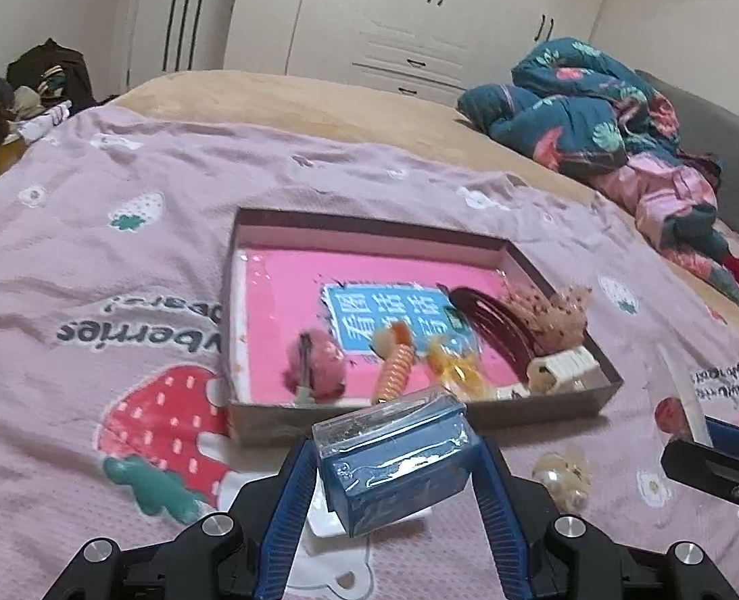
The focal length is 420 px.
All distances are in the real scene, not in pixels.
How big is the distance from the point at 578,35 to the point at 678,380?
323.5 centimetres

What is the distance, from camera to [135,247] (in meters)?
0.328

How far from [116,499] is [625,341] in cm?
48.1

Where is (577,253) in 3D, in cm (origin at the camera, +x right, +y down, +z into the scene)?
(30.1, -7.4, 55.4)

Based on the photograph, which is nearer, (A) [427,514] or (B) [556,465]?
(A) [427,514]

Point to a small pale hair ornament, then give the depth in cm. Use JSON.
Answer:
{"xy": [562, 478], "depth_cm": 21.9}

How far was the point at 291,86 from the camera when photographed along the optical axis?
1274 millimetres

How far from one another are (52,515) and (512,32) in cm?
310.4

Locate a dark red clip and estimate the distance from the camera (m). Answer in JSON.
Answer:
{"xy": [487, 322], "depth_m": 0.359}

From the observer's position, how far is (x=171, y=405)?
226mm

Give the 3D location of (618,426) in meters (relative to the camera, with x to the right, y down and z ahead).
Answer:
(0.215, 0.105, 0.301)

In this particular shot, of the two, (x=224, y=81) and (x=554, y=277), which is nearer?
(x=554, y=277)

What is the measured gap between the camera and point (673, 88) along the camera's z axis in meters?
1.600

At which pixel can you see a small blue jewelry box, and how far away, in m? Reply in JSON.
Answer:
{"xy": [396, 474], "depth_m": 0.098}

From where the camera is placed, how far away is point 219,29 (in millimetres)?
2465

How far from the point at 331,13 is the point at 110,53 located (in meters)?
1.709

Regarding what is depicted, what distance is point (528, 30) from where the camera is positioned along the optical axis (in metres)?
2.277

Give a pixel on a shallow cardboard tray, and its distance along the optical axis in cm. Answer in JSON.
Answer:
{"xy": [271, 420], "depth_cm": 20.6}

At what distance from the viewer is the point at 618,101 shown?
1071 millimetres

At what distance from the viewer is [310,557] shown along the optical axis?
17.0 centimetres

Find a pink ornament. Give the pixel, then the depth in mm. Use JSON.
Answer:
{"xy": [315, 366], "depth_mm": 246}

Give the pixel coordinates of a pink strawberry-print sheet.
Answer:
(21, 322)
